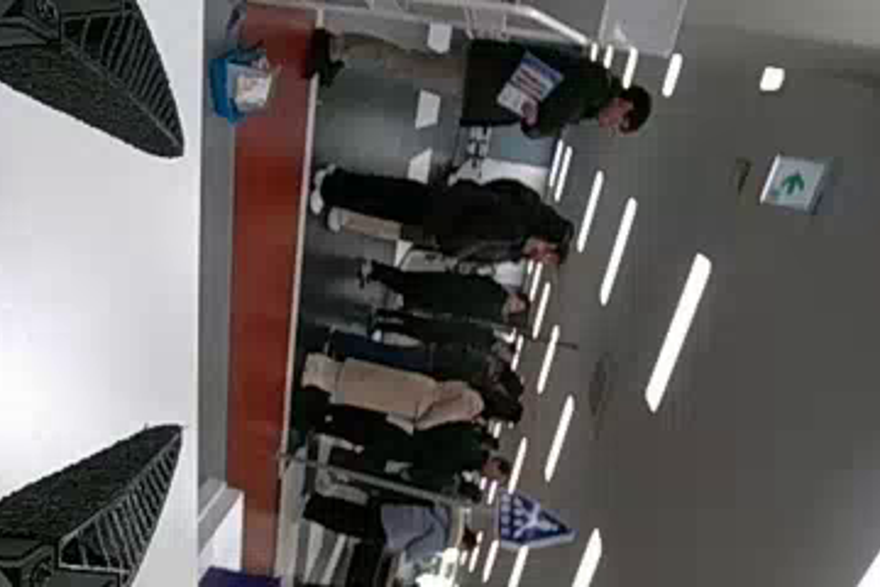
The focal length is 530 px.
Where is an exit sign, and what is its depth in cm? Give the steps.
Position in the image: (795, 184)
Opposite edges: (789, 207), (799, 159)
Span in the image = √((799 - 789)² + (207 - 159)²) = 49 px
True span ≈ 23.7 cm
Distance from the camera = focal length · true span / span in the image = 530 · 23.7 / 49 = 256.3 cm
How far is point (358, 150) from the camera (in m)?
4.17
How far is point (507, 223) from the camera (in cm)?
319.3
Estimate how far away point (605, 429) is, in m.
5.33
